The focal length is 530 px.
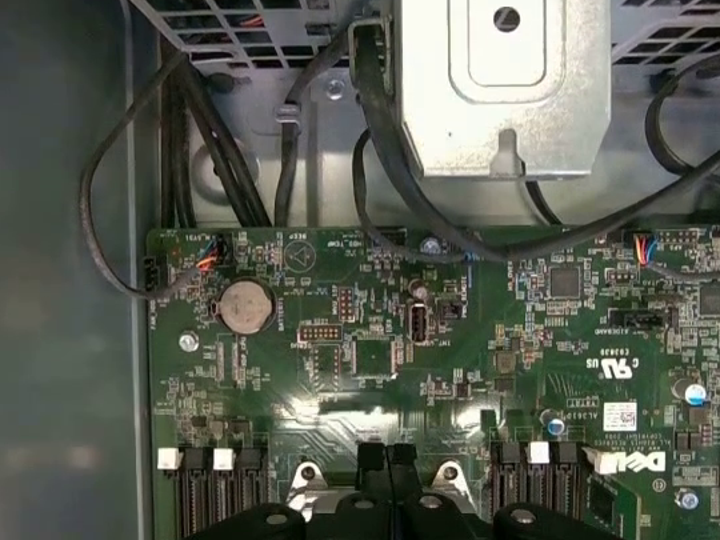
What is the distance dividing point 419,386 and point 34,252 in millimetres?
139

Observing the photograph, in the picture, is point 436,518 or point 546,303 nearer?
point 436,518

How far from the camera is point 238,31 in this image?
170mm

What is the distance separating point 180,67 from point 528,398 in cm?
18.5

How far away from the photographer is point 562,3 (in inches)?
4.70

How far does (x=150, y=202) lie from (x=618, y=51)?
0.608 feet

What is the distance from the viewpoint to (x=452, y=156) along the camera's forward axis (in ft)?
0.399

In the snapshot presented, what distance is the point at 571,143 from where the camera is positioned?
0.121m

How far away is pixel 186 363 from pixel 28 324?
0.248 feet

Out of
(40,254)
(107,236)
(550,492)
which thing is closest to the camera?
(40,254)

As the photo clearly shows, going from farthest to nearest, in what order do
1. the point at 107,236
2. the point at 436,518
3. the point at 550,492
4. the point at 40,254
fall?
the point at 550,492, the point at 107,236, the point at 40,254, the point at 436,518

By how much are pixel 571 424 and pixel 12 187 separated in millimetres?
204

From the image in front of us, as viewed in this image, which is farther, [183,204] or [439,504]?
[183,204]

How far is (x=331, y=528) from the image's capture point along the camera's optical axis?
0.103 meters

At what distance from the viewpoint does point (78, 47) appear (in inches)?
6.32

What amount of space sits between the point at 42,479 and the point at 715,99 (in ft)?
0.902

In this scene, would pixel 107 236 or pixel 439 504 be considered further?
pixel 107 236

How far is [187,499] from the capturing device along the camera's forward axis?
0.207 m

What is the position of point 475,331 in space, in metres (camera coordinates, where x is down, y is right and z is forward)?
(0.024, 0.045, 0.206)

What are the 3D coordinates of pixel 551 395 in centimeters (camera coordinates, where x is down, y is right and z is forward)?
(4.9, 7.4, 20.7)

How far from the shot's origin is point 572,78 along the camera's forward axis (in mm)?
120

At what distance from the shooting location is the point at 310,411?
20.8 centimetres

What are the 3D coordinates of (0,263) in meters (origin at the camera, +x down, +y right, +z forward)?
(-0.002, -0.088, 0.128)
